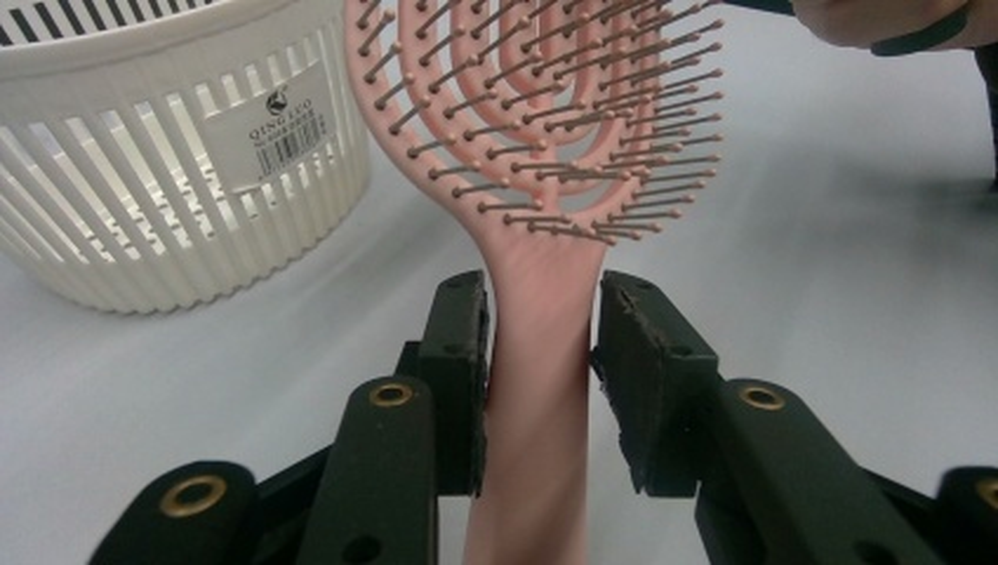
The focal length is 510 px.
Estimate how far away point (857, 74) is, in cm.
34.7
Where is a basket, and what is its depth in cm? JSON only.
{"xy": [184, 170], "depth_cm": 15.8}
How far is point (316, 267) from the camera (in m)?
0.22
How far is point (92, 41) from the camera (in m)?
0.12
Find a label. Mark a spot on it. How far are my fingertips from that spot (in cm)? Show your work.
Where the fingertips would meet: at (542, 316), depth ≈ 11.4 cm
Label: at (269, 133), depth ≈ 17.1 cm
Ahead = object depth - fingertip depth = 17.1 - 11.4 = 5.7 cm
Right of the fingertips ≈ -8.7 cm
Down from the fingertips ≈ -5.8 cm
Straight-line distance = √(ahead² + right² + down²) = √(5.7² + (-8.7)² + (-5.8)²) = 11.9 cm
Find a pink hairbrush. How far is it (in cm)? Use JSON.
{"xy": [530, 97], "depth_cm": 10.0}
